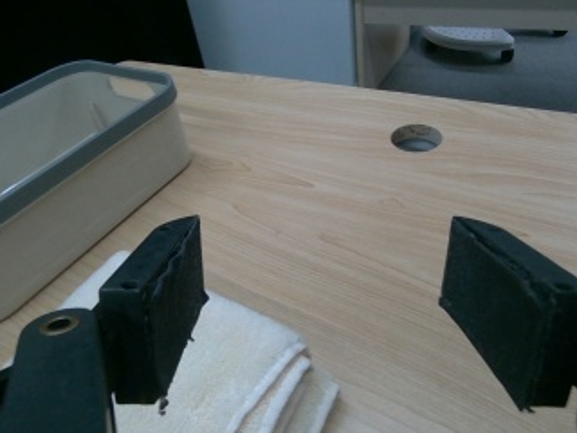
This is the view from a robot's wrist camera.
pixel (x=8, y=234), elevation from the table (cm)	6
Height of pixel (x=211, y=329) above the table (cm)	5
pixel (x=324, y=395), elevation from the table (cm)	2
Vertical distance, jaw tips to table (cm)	15
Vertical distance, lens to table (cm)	23
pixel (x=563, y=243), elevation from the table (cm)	0
